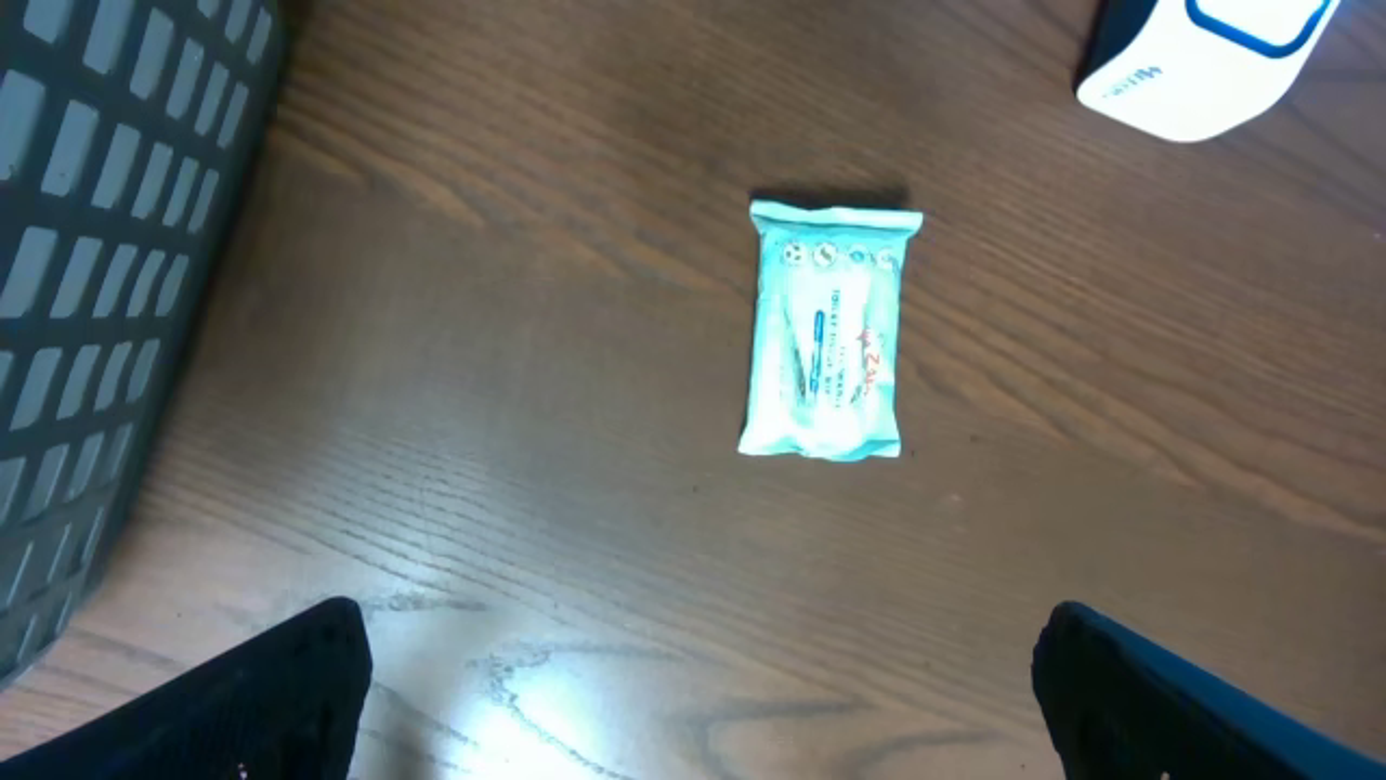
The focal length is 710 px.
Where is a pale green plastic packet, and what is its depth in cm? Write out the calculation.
Pixel: (819, 410)
Edge pixels: (821, 457), (838, 208)
Apparent size = sqrt((838 - 821)**2 + (457 - 208)**2) = 250 px
Actual size ~ 12.8 cm
Distance from the camera = focal length * actual size / apparent size = 710 * 12.8 / 250 = 36.4 cm
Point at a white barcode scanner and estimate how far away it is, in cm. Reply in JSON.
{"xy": [1196, 61], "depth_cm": 35.1}
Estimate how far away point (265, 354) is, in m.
0.34
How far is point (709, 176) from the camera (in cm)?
36.8
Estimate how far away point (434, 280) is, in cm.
34.6
